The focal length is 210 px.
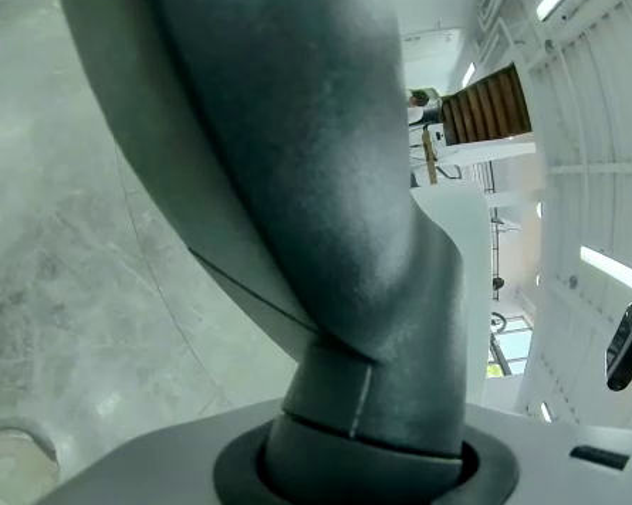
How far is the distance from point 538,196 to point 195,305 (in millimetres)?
4414

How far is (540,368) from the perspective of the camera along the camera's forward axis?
248.9 cm

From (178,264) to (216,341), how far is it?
17.7cm

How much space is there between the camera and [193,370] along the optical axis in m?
0.369

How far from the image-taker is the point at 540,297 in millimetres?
2563

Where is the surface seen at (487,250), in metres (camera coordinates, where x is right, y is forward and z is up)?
(0.650, 0.659, 0.028)

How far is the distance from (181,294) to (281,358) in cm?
34.8

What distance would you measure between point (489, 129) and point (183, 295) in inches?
213.58

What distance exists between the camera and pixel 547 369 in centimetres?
229.3

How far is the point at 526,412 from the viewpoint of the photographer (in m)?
2.742

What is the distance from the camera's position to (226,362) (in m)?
0.439

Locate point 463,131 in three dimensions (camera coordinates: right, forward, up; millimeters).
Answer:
(3060, 3774, 2826)

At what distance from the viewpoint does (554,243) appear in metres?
2.279

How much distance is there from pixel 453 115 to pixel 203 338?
18.702ft

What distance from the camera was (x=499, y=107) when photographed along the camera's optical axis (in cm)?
295.1

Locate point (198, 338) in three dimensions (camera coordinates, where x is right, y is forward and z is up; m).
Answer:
(-0.244, 0.400, -0.164)

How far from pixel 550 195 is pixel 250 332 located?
442.1 cm

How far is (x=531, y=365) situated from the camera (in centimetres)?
273.7
